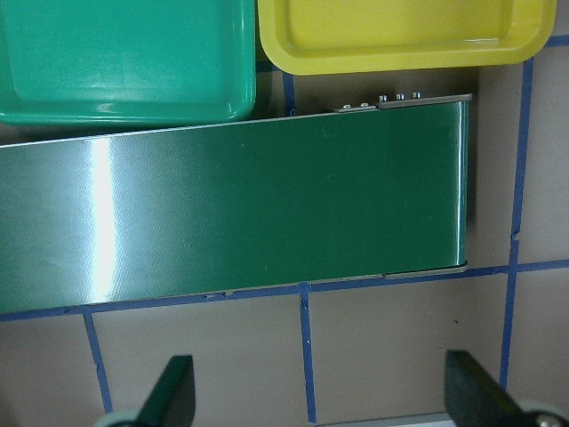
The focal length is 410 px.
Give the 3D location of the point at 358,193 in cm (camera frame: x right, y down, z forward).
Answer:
(6.3, -1.7, 36.0)

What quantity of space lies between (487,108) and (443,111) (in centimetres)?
10.1

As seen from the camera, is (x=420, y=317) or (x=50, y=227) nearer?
(x=50, y=227)

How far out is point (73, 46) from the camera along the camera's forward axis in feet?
1.246

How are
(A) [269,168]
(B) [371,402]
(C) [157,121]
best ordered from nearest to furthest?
(A) [269,168] < (C) [157,121] < (B) [371,402]

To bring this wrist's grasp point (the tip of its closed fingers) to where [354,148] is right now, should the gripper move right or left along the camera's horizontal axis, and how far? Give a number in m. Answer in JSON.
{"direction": "right", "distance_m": 0.046}

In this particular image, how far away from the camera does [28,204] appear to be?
35.5cm

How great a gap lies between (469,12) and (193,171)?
29.5cm

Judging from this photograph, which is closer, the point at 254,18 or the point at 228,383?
the point at 254,18

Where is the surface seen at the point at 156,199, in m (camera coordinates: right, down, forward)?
(-0.112, -0.012, 0.357)

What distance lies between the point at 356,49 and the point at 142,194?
236 mm

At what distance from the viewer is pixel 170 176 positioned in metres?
0.352

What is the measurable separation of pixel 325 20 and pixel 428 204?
0.193m

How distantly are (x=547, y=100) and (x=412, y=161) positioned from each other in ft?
0.582

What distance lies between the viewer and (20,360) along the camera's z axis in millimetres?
477

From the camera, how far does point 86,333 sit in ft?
1.540

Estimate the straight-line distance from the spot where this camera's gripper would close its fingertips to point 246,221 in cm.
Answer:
21.5

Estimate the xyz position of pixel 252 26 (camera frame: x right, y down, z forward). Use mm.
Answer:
(-29, -162, 357)

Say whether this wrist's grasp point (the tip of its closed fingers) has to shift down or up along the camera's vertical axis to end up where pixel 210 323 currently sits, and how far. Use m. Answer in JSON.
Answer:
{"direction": "down", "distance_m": 0.067}

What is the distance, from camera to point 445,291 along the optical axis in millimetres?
470

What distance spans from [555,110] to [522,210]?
0.106 m

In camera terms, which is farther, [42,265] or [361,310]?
[361,310]

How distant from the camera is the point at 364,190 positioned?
359 mm

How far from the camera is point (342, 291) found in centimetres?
46.4

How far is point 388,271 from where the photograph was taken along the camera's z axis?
0.380 metres

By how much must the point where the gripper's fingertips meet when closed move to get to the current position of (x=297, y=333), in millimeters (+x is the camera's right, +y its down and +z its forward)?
(1, 81, 318)

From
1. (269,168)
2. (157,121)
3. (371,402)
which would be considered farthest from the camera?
(371,402)
